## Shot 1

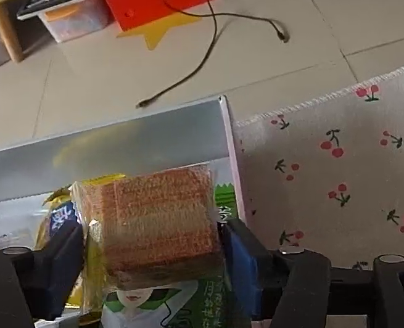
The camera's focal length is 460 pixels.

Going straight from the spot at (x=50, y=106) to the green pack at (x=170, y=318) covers 0.81 meters.
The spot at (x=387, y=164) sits 0.22 meters from the camera.
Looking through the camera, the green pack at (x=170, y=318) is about 0.16 meters away.
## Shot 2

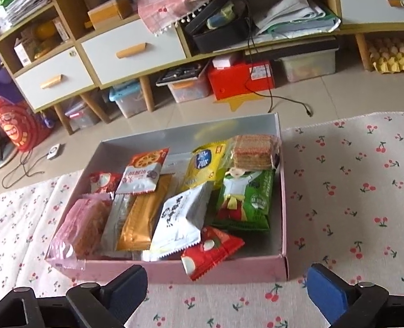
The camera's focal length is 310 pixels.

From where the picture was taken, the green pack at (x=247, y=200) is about 0.27 meters away.
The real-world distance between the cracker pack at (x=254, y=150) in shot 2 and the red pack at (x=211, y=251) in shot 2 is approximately 0.10 meters.
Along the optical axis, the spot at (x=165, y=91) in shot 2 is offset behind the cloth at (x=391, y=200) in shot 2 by 1.01 meters.
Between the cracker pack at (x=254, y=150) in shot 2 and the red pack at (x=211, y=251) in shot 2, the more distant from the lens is the cracker pack.
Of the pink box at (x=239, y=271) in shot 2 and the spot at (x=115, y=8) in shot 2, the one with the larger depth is the spot at (x=115, y=8) in shot 2.
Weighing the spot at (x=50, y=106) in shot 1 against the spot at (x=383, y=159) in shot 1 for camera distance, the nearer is the spot at (x=383, y=159) in shot 1.
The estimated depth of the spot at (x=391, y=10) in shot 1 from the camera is 0.77 meters.
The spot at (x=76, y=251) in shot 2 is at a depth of 0.28 meters.
